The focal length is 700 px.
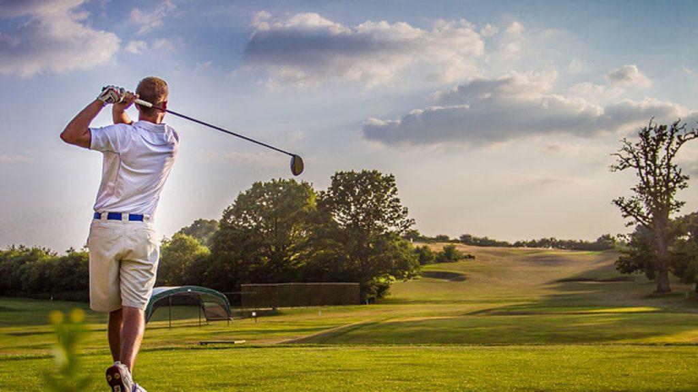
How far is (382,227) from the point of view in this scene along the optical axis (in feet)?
221

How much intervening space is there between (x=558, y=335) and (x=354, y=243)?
41346mm

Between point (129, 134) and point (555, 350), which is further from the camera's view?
point (555, 350)

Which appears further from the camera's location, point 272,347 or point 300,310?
point 300,310

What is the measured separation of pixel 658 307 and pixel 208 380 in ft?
153

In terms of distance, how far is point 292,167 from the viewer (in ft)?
23.8

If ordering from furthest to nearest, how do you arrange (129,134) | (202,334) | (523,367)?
1. (202,334)
2. (523,367)
3. (129,134)

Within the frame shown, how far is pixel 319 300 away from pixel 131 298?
5313cm

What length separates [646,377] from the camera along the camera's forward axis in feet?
28.8

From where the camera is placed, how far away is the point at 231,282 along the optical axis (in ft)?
220

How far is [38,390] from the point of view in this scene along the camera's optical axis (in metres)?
7.29

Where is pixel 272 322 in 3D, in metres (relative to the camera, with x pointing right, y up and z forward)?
(-4.42, -7.39, 40.78)

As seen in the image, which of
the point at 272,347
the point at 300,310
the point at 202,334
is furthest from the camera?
the point at 300,310

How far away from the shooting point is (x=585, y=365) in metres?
10.5

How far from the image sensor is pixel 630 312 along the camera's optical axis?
38719 millimetres

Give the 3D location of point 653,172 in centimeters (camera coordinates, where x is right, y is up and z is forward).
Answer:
(2516, 194, 5797)

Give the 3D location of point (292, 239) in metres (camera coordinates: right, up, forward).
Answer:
(-5.47, -4.23, 67.44)

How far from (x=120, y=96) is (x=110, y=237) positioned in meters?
0.98

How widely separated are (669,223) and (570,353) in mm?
48764

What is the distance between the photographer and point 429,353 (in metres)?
13.4

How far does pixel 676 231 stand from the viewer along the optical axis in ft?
185

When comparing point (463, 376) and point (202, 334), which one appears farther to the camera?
point (202, 334)

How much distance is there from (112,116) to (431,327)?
2425 cm
